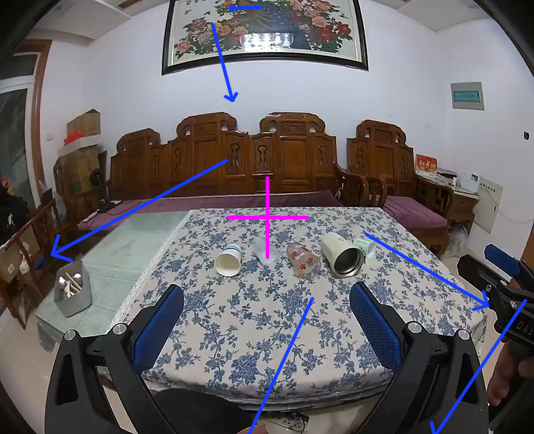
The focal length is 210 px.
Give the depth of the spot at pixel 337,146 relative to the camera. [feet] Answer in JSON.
{"answer_ft": 5.1}
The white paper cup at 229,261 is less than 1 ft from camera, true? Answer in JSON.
{"answer": false}
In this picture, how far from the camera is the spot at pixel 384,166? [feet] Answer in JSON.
{"answer_ft": 5.0}
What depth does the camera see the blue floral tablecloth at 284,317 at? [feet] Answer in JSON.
{"answer_ft": 1.3}
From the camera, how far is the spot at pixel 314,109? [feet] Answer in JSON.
{"answer_ft": 4.8}
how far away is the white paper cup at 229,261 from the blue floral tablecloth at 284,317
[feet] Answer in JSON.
{"answer_ft": 0.7}
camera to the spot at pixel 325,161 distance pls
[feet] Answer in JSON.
{"answer_ft": 5.1}
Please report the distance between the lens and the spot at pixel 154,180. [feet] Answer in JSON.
{"answer_ft": 5.3}
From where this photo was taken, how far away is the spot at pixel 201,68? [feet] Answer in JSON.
{"answer_ft": 4.2}
